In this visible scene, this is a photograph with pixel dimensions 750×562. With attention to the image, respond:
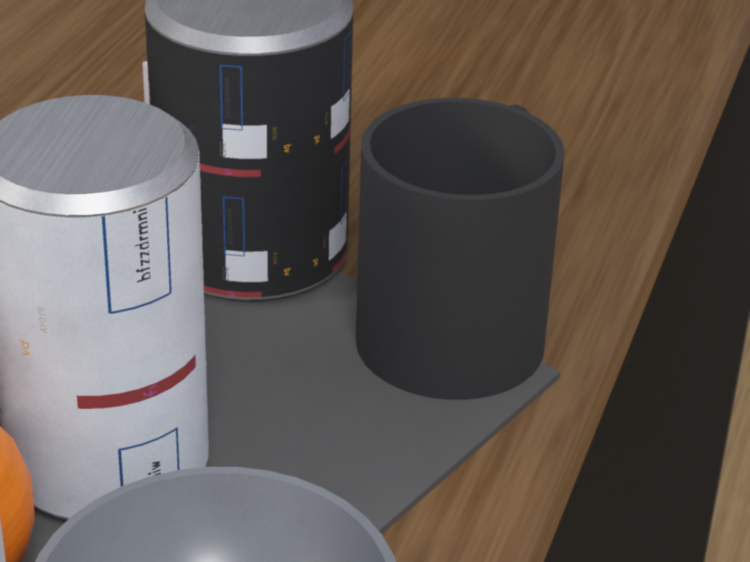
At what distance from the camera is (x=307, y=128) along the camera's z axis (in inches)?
24.34

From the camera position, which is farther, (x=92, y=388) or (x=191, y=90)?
(x=191, y=90)

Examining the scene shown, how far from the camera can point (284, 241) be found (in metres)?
0.64

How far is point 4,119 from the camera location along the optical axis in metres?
0.52

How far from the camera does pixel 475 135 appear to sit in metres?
0.63

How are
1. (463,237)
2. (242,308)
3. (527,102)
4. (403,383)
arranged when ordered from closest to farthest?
(463,237)
(403,383)
(242,308)
(527,102)

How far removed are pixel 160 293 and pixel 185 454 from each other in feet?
0.22

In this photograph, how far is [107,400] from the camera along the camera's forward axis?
52.2cm

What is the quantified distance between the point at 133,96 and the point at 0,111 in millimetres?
60

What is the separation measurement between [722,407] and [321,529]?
83.1cm

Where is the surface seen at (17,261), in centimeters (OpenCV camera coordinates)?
(-10.2, -0.6, 49.8)

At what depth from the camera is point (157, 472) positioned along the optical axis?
1.788ft

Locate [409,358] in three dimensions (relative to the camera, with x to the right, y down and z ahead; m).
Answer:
(0.012, 0.027, 0.606)

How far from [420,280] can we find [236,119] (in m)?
0.09

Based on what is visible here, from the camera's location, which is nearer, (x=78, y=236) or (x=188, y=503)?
(x=78, y=236)

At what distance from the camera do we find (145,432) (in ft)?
1.75

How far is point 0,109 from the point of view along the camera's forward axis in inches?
30.69
